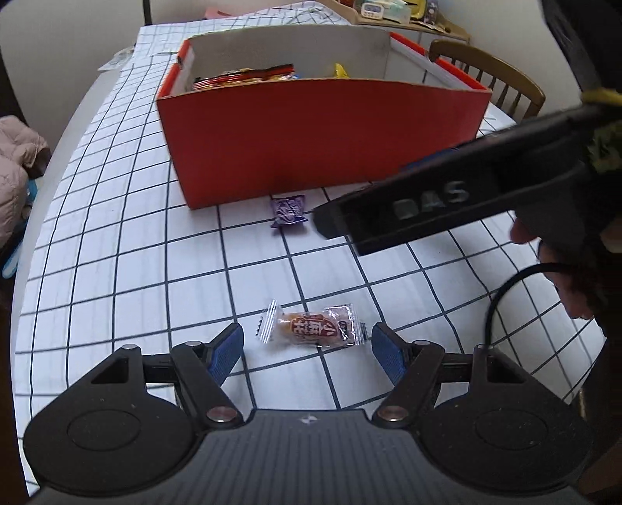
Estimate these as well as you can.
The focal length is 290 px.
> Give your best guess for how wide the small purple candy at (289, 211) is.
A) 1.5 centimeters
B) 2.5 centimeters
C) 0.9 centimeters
B
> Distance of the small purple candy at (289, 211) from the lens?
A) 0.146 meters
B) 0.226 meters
B
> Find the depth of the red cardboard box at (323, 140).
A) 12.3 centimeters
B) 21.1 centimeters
B
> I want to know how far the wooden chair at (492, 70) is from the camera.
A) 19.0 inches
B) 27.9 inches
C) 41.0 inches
B
